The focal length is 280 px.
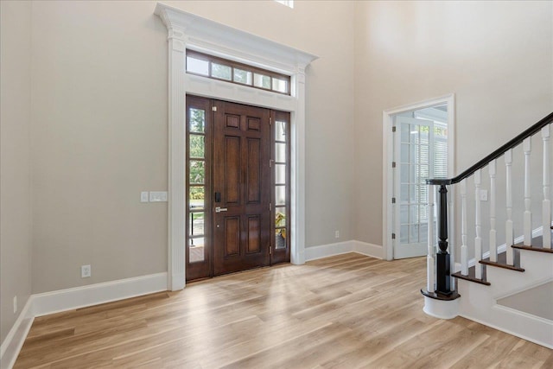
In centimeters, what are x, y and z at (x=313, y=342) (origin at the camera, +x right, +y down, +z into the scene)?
(30, 127, 226)

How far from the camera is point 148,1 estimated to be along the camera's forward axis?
10.6ft

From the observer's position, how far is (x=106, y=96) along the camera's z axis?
119 inches

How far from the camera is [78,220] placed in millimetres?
2879

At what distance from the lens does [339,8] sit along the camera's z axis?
197 inches

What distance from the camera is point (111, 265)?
3045 millimetres

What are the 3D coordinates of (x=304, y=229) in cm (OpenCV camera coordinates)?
(45, 72, 450)

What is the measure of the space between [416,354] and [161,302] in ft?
8.04

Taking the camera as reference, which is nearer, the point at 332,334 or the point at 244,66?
the point at 332,334

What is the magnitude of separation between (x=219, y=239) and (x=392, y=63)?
3920 millimetres

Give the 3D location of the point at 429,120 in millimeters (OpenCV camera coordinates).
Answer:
(2847, -1187, 5215)

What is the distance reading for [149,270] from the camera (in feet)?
10.7

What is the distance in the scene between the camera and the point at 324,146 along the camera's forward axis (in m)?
4.84

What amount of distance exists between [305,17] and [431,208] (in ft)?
11.8

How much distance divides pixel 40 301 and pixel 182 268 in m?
1.34

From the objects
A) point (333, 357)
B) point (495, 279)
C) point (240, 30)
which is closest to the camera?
point (333, 357)

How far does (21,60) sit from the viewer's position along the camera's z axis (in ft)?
7.73

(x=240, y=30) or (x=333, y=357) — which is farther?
(x=240, y=30)

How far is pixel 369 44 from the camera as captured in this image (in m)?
4.97

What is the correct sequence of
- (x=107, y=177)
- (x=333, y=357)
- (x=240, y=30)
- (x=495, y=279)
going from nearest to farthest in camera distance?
1. (x=333, y=357)
2. (x=495, y=279)
3. (x=107, y=177)
4. (x=240, y=30)

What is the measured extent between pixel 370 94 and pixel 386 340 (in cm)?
399

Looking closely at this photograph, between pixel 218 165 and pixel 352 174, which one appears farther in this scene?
pixel 352 174

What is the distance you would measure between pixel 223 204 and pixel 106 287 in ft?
5.21
